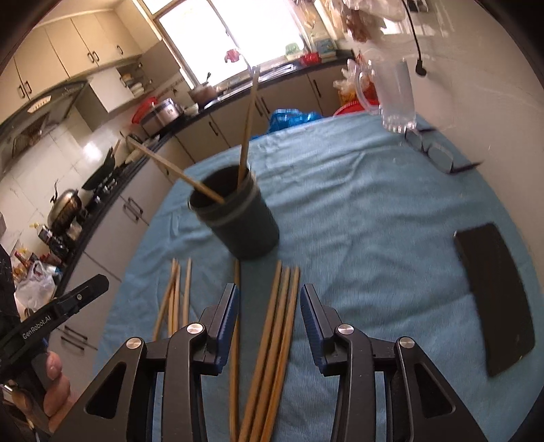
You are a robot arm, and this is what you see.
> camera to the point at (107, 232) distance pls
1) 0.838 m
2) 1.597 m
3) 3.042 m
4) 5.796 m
1) 0.838 m
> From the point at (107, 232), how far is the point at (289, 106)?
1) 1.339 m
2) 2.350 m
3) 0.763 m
1) 1.339 m
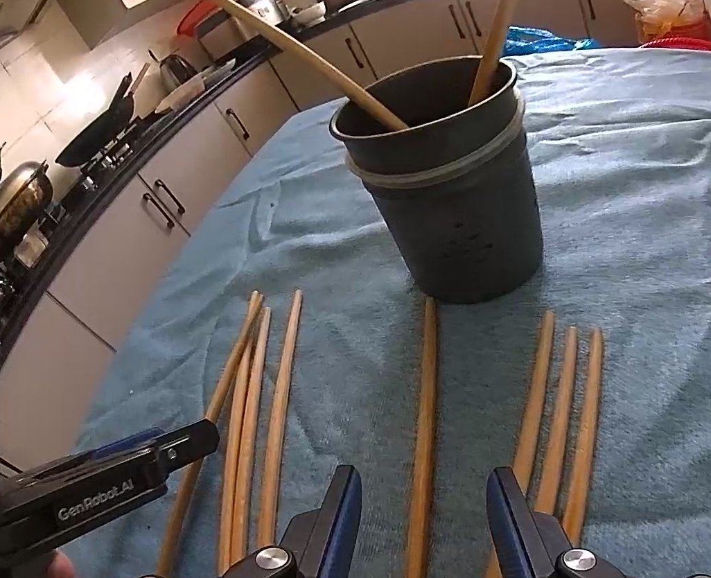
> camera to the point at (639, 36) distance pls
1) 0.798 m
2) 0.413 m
1) 0.798 m
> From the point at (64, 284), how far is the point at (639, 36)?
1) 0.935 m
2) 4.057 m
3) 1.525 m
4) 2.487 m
3) 1.525 m
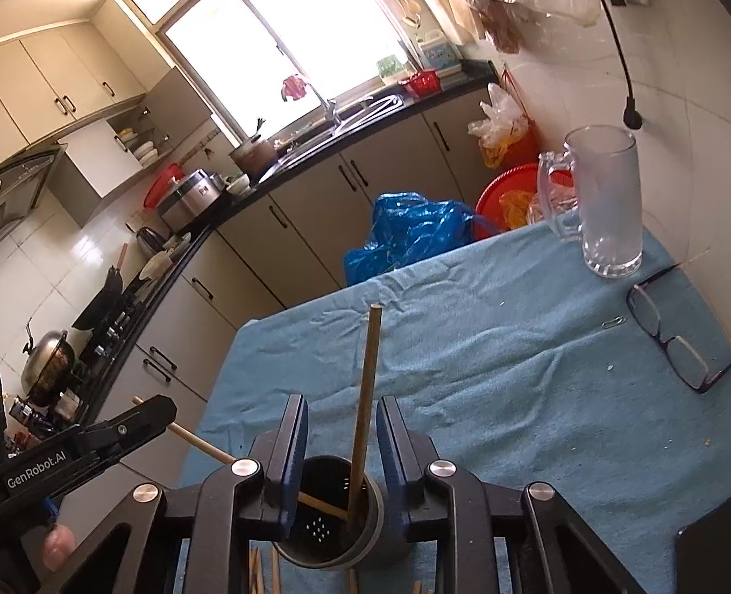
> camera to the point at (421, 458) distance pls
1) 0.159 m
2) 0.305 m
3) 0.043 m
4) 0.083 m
4) 0.083 m
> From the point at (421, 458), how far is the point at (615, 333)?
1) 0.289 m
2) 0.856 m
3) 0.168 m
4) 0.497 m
1) 0.289 m
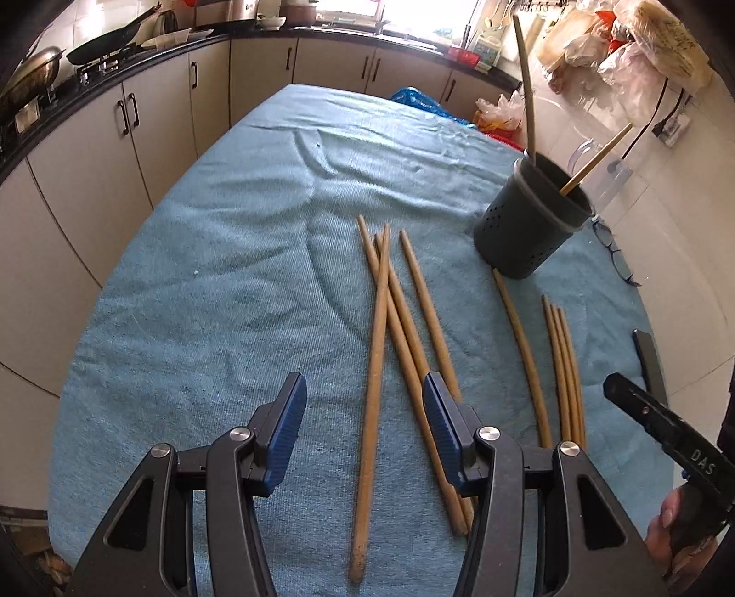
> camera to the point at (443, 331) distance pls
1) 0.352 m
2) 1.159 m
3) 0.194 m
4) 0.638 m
3) 0.194 m
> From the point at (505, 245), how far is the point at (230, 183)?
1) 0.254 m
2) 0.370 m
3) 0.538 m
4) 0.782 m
1) 0.254 m
